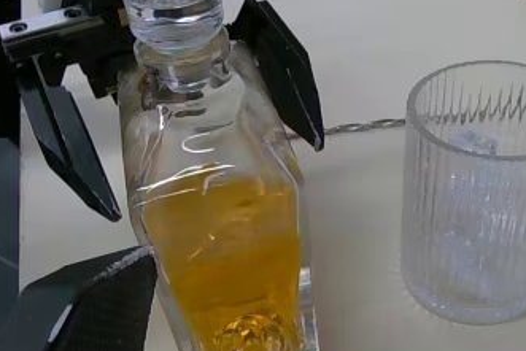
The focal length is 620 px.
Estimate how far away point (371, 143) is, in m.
0.37
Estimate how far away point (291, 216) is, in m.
0.20
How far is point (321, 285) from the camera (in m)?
0.30
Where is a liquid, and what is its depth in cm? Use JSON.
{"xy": [221, 232], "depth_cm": 19.2}
